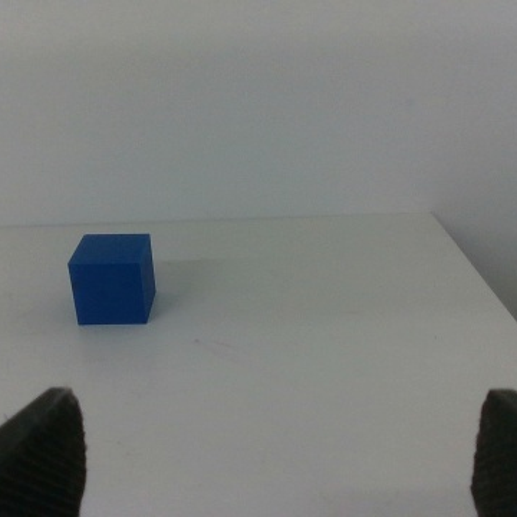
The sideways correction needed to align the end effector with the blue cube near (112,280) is 10.2 centimetres to the left.
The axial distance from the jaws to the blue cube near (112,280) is 32.4 centimetres.
